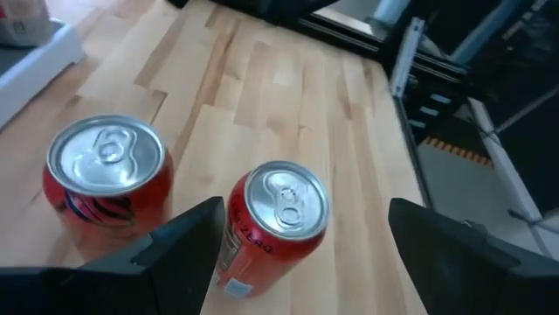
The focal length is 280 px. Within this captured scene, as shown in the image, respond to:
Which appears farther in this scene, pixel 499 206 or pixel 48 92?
pixel 499 206

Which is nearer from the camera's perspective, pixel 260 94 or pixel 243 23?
pixel 260 94

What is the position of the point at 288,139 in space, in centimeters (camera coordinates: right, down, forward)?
(0.9, -2.7, 37.5)

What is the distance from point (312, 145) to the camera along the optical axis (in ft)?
1.257

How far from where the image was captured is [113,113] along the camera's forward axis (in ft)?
1.016

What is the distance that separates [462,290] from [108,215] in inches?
5.90

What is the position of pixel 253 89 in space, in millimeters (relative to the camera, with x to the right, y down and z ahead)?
(-41, -103, 414)

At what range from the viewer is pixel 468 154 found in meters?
2.249

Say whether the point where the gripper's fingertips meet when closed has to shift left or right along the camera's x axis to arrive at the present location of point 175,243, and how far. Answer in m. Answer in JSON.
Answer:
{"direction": "left", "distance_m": 0.036}

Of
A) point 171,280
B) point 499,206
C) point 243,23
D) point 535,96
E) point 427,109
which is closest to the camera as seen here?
point 171,280

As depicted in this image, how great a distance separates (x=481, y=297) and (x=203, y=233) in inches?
2.86

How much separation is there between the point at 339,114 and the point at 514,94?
278.1 centimetres

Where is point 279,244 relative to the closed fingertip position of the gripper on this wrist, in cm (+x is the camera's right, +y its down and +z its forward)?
(-1.1, 2.6, 4.3)

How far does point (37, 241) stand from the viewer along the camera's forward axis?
216 millimetres

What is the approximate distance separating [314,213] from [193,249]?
0.099 m

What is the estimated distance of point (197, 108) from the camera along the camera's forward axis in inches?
14.02

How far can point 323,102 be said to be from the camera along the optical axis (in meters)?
0.452

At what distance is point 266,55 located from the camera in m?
0.481

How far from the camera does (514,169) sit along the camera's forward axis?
2.193m

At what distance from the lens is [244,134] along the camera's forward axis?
355 millimetres

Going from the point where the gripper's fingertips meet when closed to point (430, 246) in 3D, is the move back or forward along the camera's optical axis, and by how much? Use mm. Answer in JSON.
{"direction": "back", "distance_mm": 28}

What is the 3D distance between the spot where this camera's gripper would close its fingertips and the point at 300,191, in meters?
0.064

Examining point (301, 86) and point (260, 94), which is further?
point (301, 86)

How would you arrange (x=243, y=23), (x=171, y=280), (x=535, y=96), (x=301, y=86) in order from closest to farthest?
1. (x=171, y=280)
2. (x=301, y=86)
3. (x=243, y=23)
4. (x=535, y=96)

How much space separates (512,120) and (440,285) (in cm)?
297.7

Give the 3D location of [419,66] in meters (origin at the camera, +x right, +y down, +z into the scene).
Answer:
(0.302, -0.204, 0.617)

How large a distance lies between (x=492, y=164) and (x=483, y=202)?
556 mm
